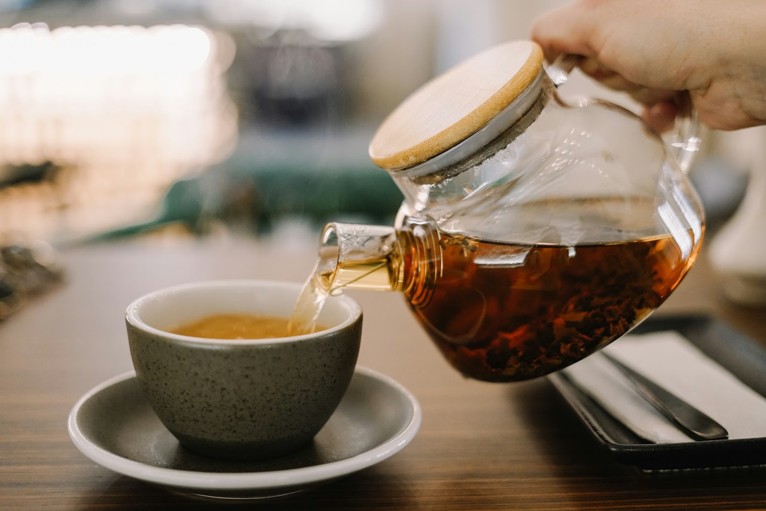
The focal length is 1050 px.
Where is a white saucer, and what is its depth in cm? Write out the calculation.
Location: (176, 467)
Opposite edges: (75, 443), (412, 437)
Span in pixels = √((412 − 75)² + (443 − 437)²) = 337 px
True span ≈ 13.8 cm
Distance from the camera = focal length × true span ÷ span in pixels = 1050 × 13.8 ÷ 337 = 43.0 cm
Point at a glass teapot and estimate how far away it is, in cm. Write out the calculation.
Location: (521, 218)
Opposite edges: (328, 224), (702, 218)
Span in pixels = √((702 − 328)² + (224 − 218)²) = 374 px
True span ≈ 15.8 cm
Distance from the camera = focal length × true span ÷ span in pixels = 1050 × 15.8 ÷ 374 = 44.4 cm
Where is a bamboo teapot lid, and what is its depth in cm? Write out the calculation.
Location: (455, 105)
Opposite edges: (372, 160), (539, 47)
Span in pixels = √((539 − 372)² + (160 − 47)²) = 202 px
True span ≈ 8.5 cm
Distance from the camera = focal length × true span ÷ span in pixels = 1050 × 8.5 ÷ 202 = 44.2 cm
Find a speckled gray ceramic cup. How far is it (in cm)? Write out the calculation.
Location: (241, 370)
Opposite edges: (132, 356), (348, 379)
Span in pixels = √((348 − 132)² + (379 − 356)²) = 217 px
True span ≈ 8.5 cm
Distance from the camera = focal length × true span ÷ span in pixels = 1050 × 8.5 ÷ 217 = 41.1 cm
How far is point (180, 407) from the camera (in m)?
0.41
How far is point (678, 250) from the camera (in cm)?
45.2
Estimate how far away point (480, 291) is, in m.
0.43
